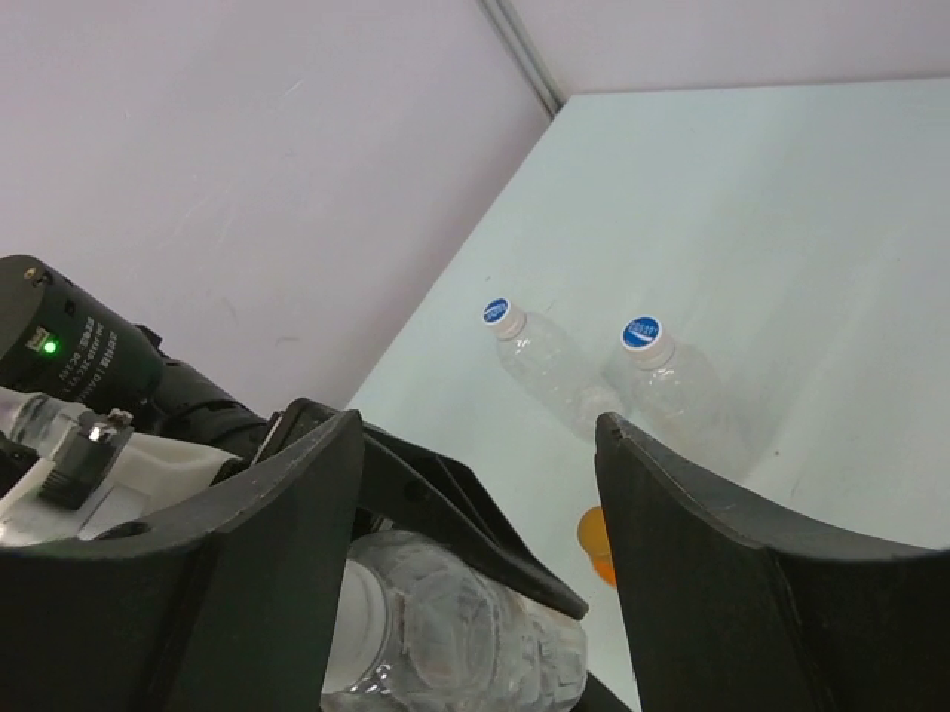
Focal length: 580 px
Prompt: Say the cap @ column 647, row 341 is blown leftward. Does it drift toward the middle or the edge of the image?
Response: The middle.

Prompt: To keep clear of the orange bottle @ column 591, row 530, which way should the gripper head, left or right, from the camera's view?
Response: Left.

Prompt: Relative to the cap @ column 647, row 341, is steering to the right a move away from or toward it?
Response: Toward.

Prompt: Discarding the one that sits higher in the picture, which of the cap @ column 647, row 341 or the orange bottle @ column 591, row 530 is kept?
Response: The orange bottle.

